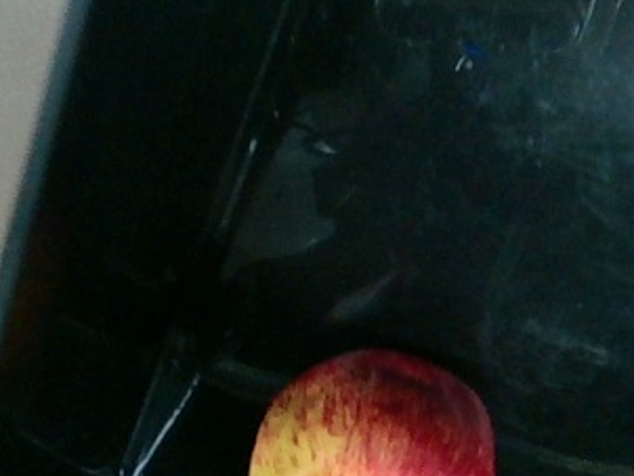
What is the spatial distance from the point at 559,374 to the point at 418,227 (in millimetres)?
61

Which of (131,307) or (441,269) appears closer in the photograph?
(131,307)

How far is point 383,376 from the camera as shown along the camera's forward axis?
0.211 meters

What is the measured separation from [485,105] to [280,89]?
0.058 meters

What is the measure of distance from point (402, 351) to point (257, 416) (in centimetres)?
5.2

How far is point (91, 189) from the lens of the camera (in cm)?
16.4

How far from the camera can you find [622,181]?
0.218 m

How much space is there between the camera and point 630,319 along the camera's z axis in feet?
0.746

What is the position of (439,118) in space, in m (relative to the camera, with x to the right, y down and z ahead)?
(0.034, -0.033, 0.224)

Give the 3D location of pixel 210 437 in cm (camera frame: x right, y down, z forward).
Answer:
(-3.4, 6.4, 26.6)

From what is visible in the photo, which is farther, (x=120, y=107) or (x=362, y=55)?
(x=362, y=55)

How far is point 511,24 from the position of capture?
0.214 metres

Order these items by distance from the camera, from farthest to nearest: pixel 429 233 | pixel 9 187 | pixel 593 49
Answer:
pixel 9 187 > pixel 429 233 > pixel 593 49

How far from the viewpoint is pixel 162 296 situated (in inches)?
9.35

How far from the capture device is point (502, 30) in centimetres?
21.5

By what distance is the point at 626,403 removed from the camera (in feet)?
0.768

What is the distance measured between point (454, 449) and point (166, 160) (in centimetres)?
9.6

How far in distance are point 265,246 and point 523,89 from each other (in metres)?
0.088

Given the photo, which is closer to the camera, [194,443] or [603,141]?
[603,141]

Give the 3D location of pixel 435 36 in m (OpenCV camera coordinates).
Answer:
(0.032, -0.054, 0.219)

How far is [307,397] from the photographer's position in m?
0.207

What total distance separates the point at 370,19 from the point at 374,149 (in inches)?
1.40

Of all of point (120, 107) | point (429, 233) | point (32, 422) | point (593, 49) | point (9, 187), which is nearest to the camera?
point (120, 107)
